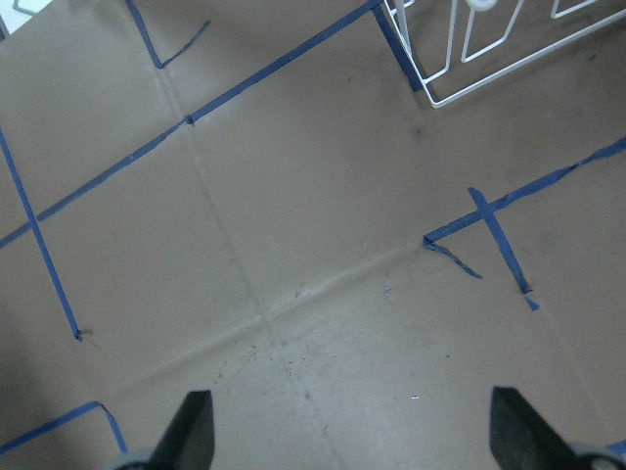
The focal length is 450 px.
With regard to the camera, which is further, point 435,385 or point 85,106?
point 85,106

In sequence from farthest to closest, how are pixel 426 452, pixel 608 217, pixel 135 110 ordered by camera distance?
pixel 135 110 → pixel 426 452 → pixel 608 217

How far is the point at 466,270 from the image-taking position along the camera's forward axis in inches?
17.13

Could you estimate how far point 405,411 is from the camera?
45.0 cm

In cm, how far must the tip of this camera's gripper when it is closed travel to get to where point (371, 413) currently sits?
32.6

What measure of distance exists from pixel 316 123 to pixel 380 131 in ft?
0.225

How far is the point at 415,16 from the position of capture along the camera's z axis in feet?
1.471

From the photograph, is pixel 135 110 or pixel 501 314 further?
pixel 135 110

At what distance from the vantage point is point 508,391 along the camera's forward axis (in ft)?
0.454

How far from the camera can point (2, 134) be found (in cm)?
59.3

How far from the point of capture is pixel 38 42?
22.68 inches

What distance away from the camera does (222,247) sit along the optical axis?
19.86 inches

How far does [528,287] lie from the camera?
42.0cm

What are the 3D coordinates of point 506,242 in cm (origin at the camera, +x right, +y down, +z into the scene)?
(17.9, 0.7, 42.6)

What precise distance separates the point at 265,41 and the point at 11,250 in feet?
1.381

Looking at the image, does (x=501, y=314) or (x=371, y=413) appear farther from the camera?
(x=371, y=413)

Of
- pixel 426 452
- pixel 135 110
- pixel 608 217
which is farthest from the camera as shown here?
pixel 135 110

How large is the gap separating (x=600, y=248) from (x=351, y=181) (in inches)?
9.25

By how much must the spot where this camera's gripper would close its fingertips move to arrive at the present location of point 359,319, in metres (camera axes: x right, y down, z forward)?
(0.033, 0.028, 0.303)

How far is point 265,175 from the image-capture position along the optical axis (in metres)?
0.492

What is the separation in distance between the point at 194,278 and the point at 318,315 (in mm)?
150

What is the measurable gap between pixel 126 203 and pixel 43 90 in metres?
0.192

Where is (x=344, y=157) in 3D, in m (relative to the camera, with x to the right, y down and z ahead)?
(0.031, -0.080, 0.468)

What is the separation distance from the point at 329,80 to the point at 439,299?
0.249m

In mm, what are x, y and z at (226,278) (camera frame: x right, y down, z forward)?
(-98, 48, 503)

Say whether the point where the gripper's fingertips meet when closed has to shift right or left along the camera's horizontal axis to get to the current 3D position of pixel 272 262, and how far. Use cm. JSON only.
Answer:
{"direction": "left", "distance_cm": 5.8}

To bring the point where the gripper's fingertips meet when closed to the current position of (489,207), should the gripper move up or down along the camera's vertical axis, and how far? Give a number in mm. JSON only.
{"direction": "up", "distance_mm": 84}
